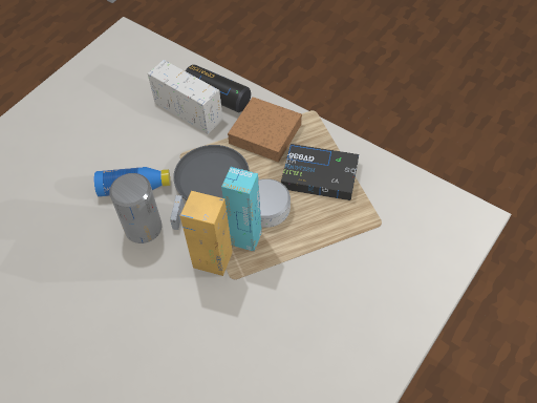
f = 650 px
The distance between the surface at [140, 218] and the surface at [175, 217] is 2.9 inches.
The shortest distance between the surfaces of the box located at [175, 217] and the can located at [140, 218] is 0.7 inches.
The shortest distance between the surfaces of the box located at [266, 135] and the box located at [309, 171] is 0.4 inches.
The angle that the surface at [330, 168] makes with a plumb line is 90°.
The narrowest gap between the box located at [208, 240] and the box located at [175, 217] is 2.1 inches.
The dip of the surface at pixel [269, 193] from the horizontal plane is 0°.
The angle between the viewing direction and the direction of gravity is 34°.
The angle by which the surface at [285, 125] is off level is 1°.
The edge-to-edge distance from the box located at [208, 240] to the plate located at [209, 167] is 2.7 inches.
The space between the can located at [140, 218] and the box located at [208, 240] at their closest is 3.1 inches.
